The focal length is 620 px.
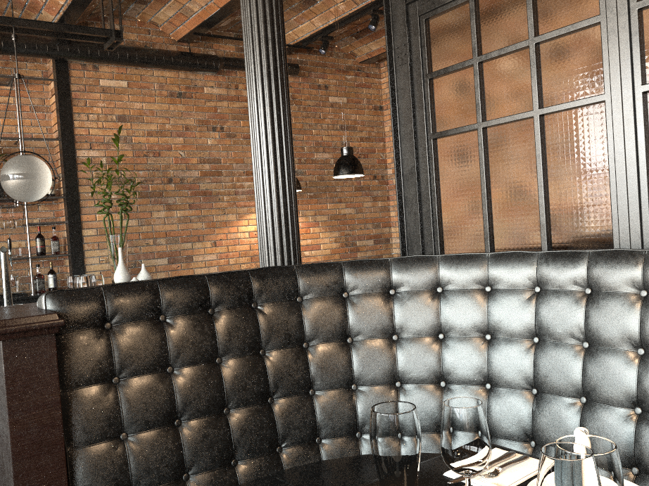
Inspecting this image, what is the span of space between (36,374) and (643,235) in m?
2.10

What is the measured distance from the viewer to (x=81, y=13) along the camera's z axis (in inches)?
228

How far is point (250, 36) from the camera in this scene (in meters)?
2.87

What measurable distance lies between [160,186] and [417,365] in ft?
16.3

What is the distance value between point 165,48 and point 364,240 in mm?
3417

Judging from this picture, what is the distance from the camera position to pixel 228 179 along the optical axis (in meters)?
7.15

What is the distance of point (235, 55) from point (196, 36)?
0.63m

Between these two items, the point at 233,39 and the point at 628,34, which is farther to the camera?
the point at 233,39

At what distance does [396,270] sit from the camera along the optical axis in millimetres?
2402

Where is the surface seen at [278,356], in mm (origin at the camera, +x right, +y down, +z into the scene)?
(-169, 415, 2284)

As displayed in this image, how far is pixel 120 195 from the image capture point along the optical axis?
6447mm

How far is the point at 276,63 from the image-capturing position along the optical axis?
2877mm

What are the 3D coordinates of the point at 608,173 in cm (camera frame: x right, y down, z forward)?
(110, -27, 242)

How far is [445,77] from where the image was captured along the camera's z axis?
308cm

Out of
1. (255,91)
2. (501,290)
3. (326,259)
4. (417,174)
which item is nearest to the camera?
(501,290)

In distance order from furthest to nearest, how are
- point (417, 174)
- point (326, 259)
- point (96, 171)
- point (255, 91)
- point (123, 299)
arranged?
point (326, 259)
point (96, 171)
point (417, 174)
point (255, 91)
point (123, 299)

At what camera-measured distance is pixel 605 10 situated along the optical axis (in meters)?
2.36

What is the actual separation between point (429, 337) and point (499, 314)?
28cm

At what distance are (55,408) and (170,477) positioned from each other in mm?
441

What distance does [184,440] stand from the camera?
6.69 ft

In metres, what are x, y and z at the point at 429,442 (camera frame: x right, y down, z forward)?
(0.38, 0.73, 2.27)

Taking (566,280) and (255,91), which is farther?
(255,91)
